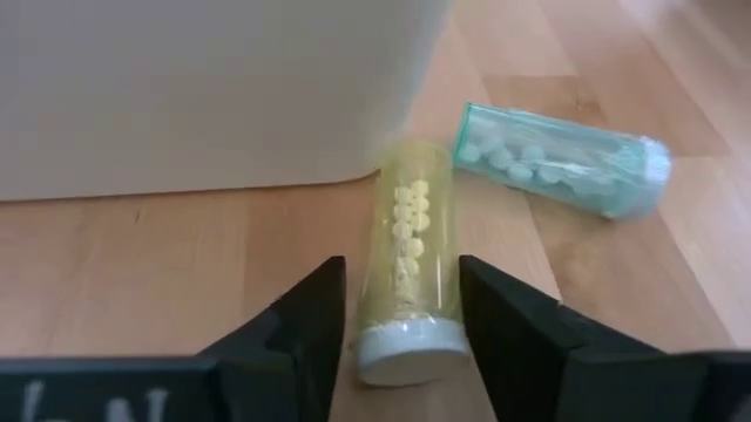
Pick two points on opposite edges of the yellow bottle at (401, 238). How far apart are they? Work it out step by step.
Actual span ≈ 6.8 cm
Edge pixels: (392, 148), (416, 384)
Apparent span = √((416 - 392)² + (384 - 148)²) = 237 px
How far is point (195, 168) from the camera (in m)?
0.110
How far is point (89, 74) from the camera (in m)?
0.079
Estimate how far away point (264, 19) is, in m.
0.074
